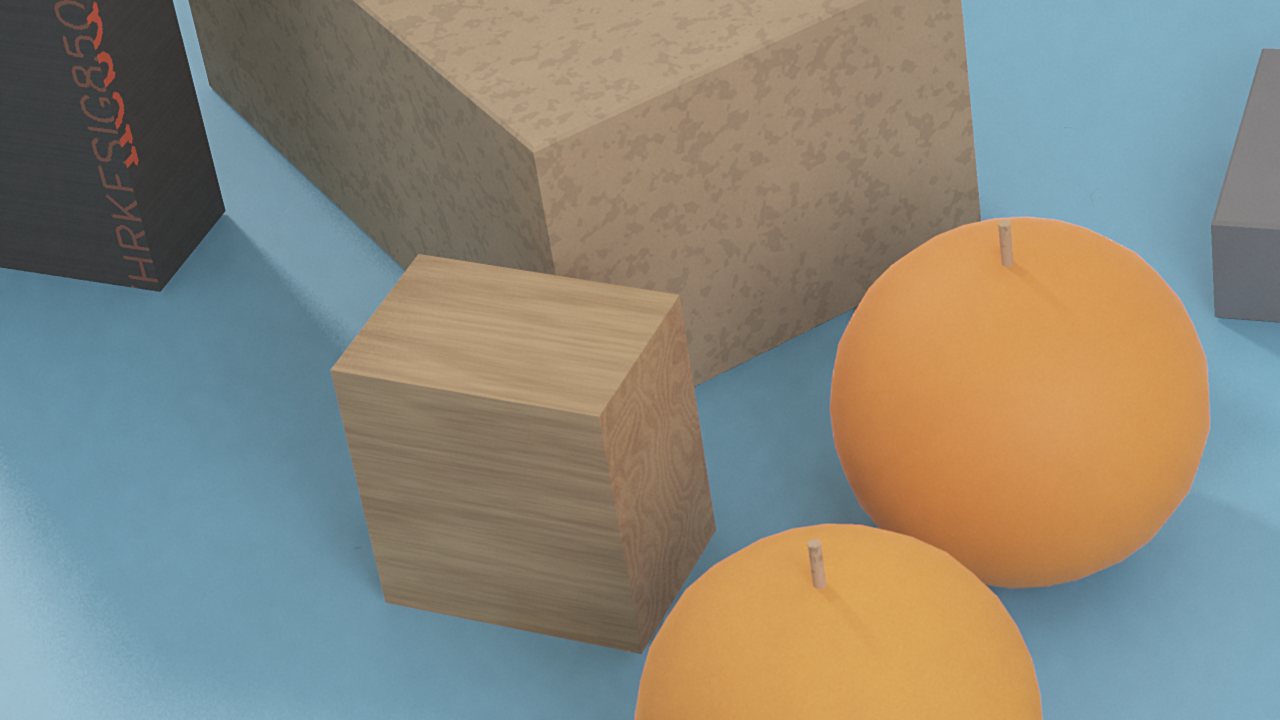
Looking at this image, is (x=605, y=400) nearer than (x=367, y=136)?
Yes

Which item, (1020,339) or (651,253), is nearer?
(1020,339)

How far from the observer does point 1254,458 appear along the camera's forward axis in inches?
30.46

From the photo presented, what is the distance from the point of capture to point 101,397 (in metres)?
0.85

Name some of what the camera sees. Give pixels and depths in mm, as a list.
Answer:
- block (528, 450): 725 mm

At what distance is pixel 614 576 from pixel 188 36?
0.30 m

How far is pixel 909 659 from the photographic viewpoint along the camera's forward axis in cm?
64.1

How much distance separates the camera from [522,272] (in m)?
0.75

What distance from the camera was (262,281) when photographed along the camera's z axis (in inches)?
34.52

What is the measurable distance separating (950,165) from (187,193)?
0.20 m

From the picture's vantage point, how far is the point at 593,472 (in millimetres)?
721

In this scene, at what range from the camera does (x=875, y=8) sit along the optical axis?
0.79 meters

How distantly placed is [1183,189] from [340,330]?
0.21 metres

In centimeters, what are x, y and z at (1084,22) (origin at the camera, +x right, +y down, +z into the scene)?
(11.7, -8.8, 92.0)

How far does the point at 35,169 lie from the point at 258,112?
7.6cm

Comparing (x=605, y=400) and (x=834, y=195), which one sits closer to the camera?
(x=605, y=400)

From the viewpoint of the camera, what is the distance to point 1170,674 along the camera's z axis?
2.374 feet

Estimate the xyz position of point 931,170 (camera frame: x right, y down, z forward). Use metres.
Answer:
(0.069, -0.045, 0.827)
